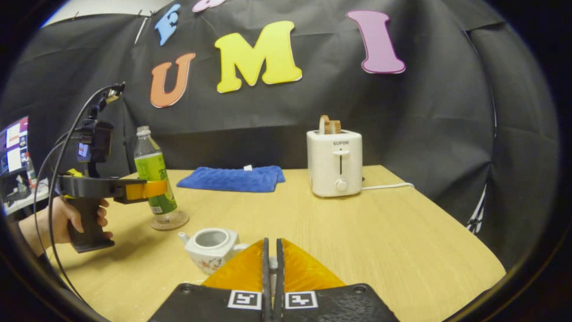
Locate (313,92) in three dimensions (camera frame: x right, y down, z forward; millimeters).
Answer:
(101, -271, 642)

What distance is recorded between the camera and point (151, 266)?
19.1 cm

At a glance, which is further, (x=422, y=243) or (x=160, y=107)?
(x=160, y=107)

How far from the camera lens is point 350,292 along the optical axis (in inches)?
2.59

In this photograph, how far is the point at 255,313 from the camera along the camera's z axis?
0.174 ft

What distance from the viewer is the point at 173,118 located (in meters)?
0.842

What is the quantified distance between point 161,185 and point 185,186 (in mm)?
317

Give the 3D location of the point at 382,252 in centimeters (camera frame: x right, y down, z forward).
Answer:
(14.2, 14.5, 22.5)

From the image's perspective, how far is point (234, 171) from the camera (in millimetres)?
679

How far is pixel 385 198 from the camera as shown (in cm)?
41.3

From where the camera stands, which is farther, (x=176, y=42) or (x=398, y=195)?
(x=176, y=42)

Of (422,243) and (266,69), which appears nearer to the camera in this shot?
(422,243)

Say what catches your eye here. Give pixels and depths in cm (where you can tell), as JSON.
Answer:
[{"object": "bottle", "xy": [152, 173], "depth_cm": 28.4}, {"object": "white teapot", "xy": [208, 247]}, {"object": "white toaster", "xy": [334, 163], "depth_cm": 44.0}, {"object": "wooden table", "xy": [398, 235], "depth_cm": 25.8}, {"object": "coaster", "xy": [175, 223], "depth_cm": 32.4}, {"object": "blue cloth", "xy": [232, 179], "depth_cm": 59.4}]

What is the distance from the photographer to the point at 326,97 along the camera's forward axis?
0.635m

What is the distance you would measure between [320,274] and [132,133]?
1.349 meters

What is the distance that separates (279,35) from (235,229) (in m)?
0.770

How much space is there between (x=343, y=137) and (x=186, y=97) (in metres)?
0.771

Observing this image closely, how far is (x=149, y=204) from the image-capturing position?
0.994 feet
